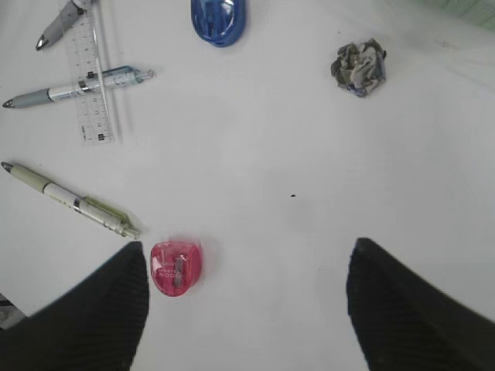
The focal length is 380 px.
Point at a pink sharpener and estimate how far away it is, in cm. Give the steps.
Position in the image: (175, 267)
Opposite edges: (176, 240), (176, 296)
Size in the image = 296 − 240 = 56 px
Physical size ≈ 4.2 cm
Distance = focal length × physical size ÷ size in the image = 380 × 4.2 ÷ 56 = 28.5 cm
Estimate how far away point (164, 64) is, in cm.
29.7
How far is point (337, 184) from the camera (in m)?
0.268
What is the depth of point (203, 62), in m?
0.288
